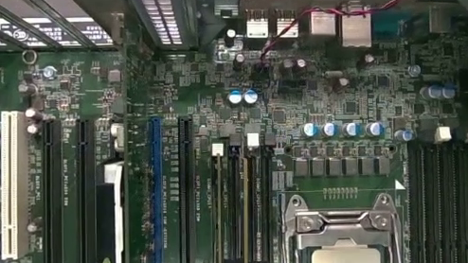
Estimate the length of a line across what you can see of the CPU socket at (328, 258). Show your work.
Physical size ≈ 7.5 cm
Endpoints: (281, 260), (402, 257)
Apparent size = sqrt((402 - 281)^2 + (260 - 257)^2) = 121 px
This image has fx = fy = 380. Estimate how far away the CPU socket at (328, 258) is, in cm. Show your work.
Depth = focal length * physical size / apparent size = 380 * 7.5 / 121 = 23.6 cm
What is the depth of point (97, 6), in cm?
15.4
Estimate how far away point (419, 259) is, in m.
0.232
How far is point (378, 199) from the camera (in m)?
0.234
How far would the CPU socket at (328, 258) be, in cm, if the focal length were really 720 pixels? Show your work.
Depth = focal length * physical size / apparent size = 720 * 7.5 / 121 = 44.6 cm
